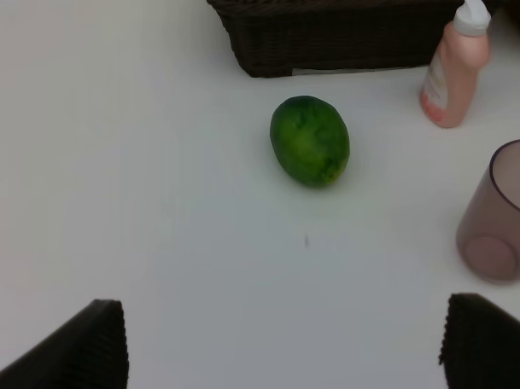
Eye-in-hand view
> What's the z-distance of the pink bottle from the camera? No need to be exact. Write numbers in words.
four hundred forty millimetres
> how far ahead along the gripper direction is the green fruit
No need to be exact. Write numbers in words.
three hundred millimetres
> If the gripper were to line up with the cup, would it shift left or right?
right
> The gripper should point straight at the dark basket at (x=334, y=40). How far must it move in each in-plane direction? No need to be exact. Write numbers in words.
sixty millimetres right, ten millimetres up
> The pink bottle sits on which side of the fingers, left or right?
right
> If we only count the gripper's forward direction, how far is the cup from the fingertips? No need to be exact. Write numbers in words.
one hundred ninety-nine millimetres
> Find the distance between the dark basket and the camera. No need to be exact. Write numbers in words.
four hundred ninety-five millimetres
